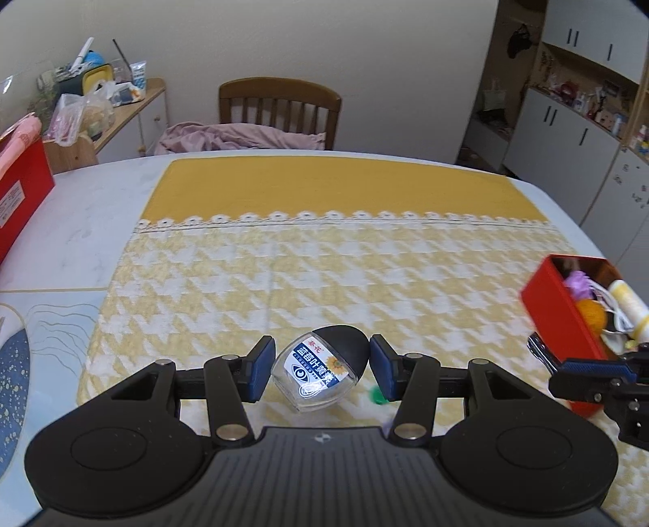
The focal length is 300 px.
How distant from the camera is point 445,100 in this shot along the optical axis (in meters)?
1.066

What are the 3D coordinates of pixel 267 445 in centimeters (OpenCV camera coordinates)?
(-1.1, 3.5, 5.3)

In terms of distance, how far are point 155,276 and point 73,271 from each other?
4.69 inches

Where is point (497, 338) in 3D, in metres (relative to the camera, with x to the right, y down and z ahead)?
(0.175, 0.068, 0.263)

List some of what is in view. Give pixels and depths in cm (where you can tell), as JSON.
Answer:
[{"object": "red tin", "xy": [556, 300], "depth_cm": 24.6}, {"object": "green pawn", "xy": [378, 395]}]

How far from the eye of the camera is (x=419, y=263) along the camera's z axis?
0.325m

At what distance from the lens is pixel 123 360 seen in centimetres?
20.3

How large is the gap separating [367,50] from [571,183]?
1.759m

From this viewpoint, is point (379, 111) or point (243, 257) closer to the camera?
point (243, 257)

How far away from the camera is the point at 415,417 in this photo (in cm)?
6.3

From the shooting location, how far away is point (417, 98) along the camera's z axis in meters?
1.051

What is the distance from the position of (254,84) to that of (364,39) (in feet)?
1.416

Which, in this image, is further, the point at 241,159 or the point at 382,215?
the point at 241,159

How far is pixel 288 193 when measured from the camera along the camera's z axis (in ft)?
1.290

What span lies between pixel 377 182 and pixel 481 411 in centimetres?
41.7

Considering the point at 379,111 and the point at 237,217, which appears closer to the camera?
the point at 237,217

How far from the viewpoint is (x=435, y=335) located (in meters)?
0.260

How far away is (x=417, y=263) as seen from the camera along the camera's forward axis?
0.325 meters
